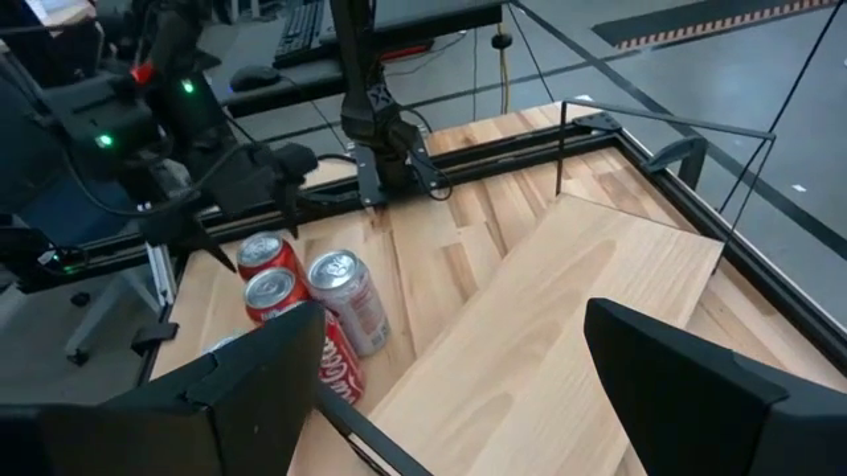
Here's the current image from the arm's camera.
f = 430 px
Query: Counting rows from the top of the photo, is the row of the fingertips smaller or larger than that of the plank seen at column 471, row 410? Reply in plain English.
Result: The row number is smaller for the fingertips.
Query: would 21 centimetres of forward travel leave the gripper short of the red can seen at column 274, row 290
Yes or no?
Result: yes
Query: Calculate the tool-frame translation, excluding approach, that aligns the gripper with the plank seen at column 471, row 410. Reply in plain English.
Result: It's 3.5 centimetres right and 22.6 centimetres down in the gripper's frame.
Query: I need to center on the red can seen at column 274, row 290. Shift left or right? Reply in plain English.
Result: From what I can see, left.
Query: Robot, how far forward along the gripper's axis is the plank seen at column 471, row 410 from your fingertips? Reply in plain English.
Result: 21.6 centimetres from the fingertips.
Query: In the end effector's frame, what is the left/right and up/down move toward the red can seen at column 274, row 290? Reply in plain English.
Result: It's 16.0 centimetres left and 14.5 centimetres down.
